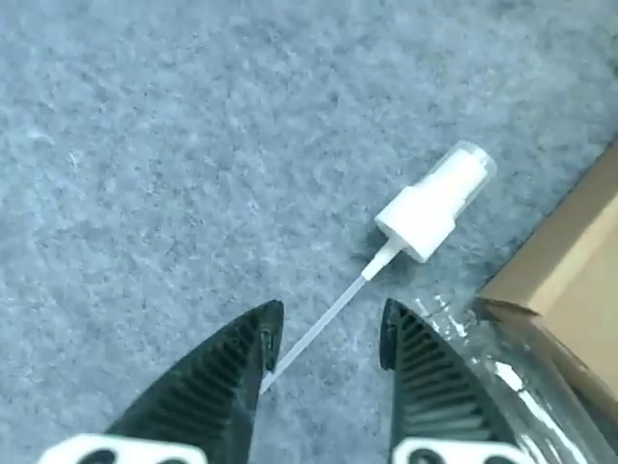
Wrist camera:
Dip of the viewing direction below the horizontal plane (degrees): 82
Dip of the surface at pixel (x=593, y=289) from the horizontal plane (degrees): 1
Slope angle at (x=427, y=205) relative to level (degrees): 13
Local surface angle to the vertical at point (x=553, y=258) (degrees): 1
